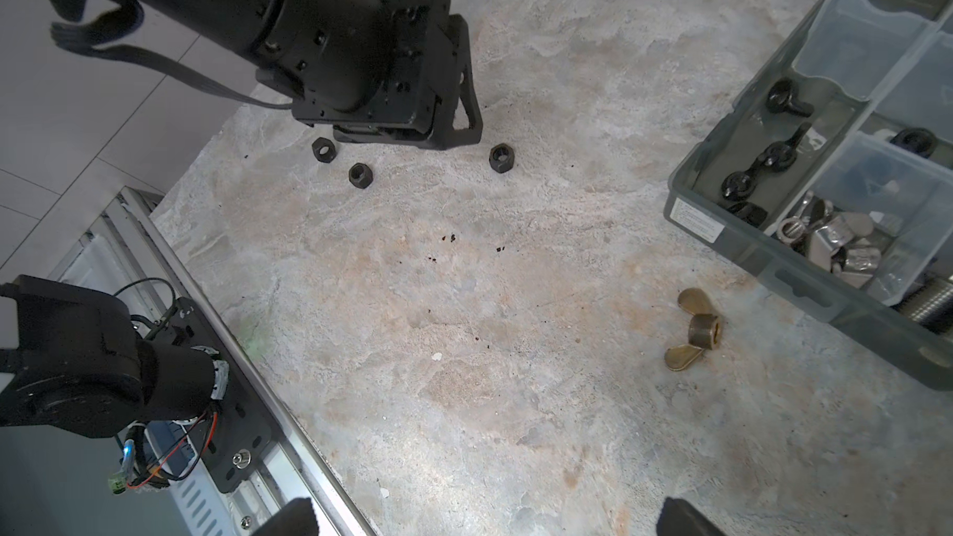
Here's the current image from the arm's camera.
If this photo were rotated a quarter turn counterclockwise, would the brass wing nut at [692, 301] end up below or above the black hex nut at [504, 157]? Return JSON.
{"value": "above"}
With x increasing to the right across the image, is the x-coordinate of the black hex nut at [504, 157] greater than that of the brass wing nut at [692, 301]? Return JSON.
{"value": "no"}
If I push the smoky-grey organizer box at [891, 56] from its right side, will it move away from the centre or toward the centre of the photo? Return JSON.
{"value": "toward the centre"}
